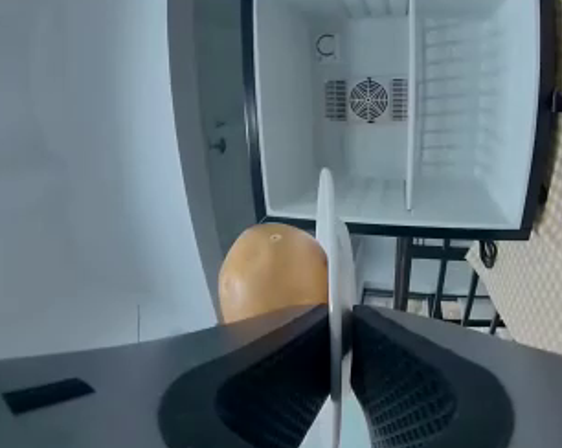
Q1. Compute the depth of pixel (x=98, y=201) in camera coordinates. (in centimetres)
A1. 198.2 cm.

Q2. Compute the depth of pixel (x=259, y=74) in camera coordinates. (in centimetres)
A2. 39.7 cm.

Q3. Compute the depth of pixel (x=265, y=300) in camera coordinates. (in centimetres)
A3. 12.1 cm.

Q4. Compute the depth of pixel (x=213, y=267) in camera coordinates. (in centimetres)
A4. 192.6 cm.

